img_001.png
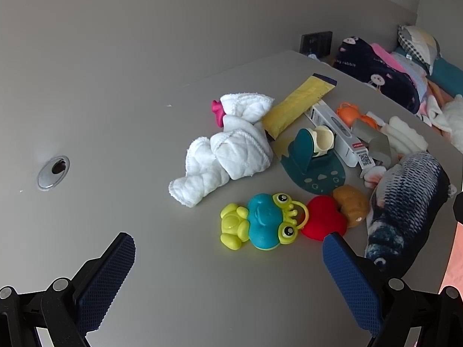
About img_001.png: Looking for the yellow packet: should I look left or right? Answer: right
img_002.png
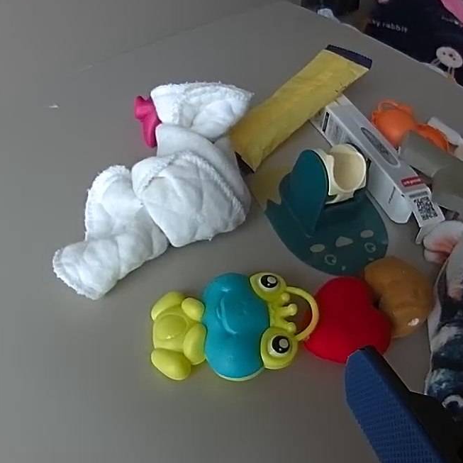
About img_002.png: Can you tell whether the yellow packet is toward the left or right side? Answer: right
